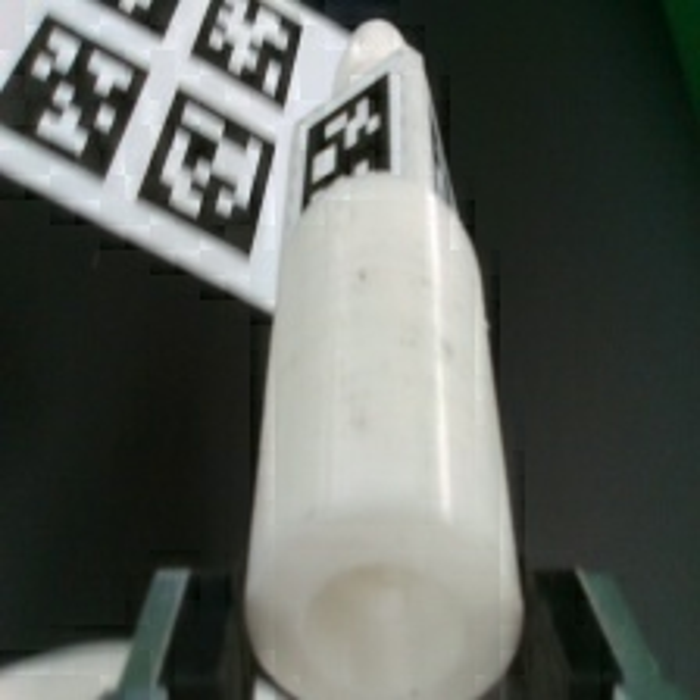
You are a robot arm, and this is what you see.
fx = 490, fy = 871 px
How far away from the viewer does the surface at (x=107, y=301) sit?
[a] 49.5 cm
[b] 30.2 cm
[c] 11.2 cm
[d] 18.4 cm
-> d
Is the surface at (x=4, y=64) at less than 47 cm from the camera?
[a] No
[b] Yes
-> b
If I drew a straight line from the surface at (x=679, y=45) to the surface at (x=539, y=276), how long would it be?
[a] 26.2 cm
[b] 167.5 cm
[c] 48.7 cm
[d] 90.3 cm
-> a
I'm checking: the surface at (x=679, y=45) further than 20 cm from the camera?
[a] No
[b] Yes
-> b
Quick one: depth of the surface at (x=539, y=276)?
[a] 25.8 cm
[b] 42.3 cm
-> a
How far is the surface at (x=229, y=273) from where the picture was taken?
[a] 20.3 cm
[b] 11.5 cm
-> a
